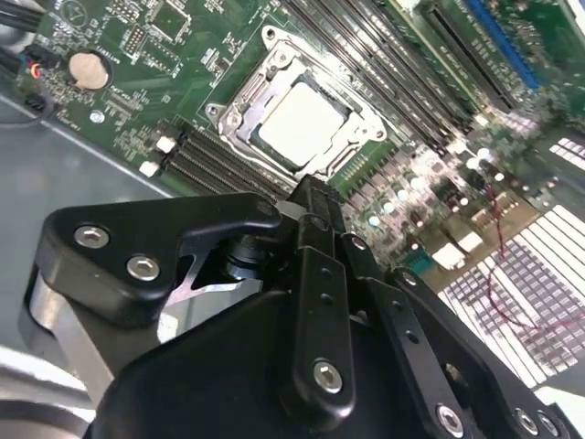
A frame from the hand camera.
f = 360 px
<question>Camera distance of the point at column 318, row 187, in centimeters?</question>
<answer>Around 15.7 centimeters.</answer>
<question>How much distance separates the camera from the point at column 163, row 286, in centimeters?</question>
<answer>About 7.2 centimeters from the camera.</answer>
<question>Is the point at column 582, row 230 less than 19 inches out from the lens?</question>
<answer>yep</answer>
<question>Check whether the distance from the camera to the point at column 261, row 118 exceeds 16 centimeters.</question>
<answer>yep</answer>
